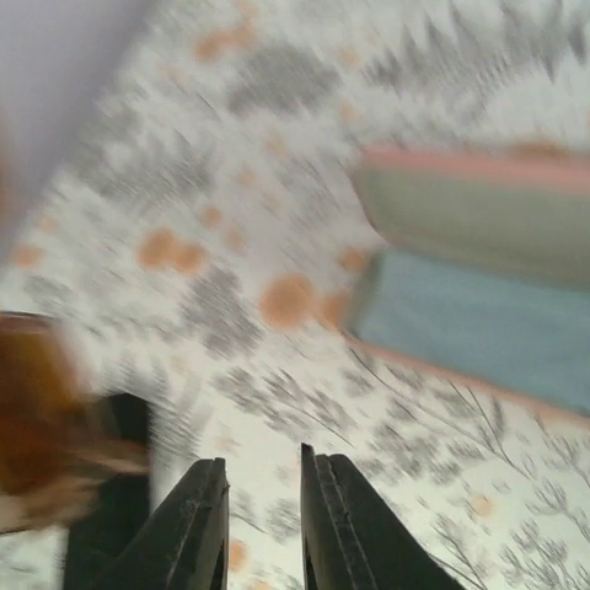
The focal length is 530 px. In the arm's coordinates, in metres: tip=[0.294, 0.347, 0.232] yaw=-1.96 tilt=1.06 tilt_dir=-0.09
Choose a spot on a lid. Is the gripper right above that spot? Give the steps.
Lid: pixel (585, 224)
Where the gripper would land: (479, 568)
Error right in the picture ≈ 0.082 m
Error up in the picture ≈ 0.132 m
Picture right, in the arm's axes = (cos(yaw), sin(yaw)) = (cos(-1.96), sin(-1.96)) = (-0.379, -0.925)
Picture up, in the arm's axes = (-sin(yaw), cos(yaw)) = (0.925, -0.379)
Move = error right × picture right + error up × picture up = 0.082 × (-0.379, -0.925) + 0.132 × (0.925, -0.379) = (0.091, -0.126) m
New position = tip + move = (0.294, 0.347) + (0.091, -0.126) = (0.385, 0.221) m
Distance to move = √(0.091² + (-0.126)²) = 0.155 m
Lined up (within 0.02 m)? 0.155 ≥ 0.02, so no
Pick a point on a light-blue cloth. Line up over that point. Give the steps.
Light-blue cloth: pixel (556, 343)
Where the gripper would land: (479, 568)
Error right in the picture ≈ 0.059 m
Error up in the picture ≈ 0.104 m
Picture right, in the arm's axes = (cos(yaw), sin(yaw)) = (cos(-1.96), sin(-1.96)) = (-0.379, -0.925)
Picture up, in the arm's axes = (-sin(yaw), cos(yaw)) = (0.925, -0.379)
Move = error right × picture right + error up × picture up = 0.059 × (-0.379, -0.925) + 0.104 × (0.925, -0.379) = (0.074, -0.094) m
New position = tip + move = (0.294, 0.347) + (0.074, -0.094) = (0.368, 0.253) m
Distance to move = √(0.074² + (-0.094)²) = 0.120 m
Lined up to begin with (within 0.02 m)? 0.120 ≥ 0.02, so no
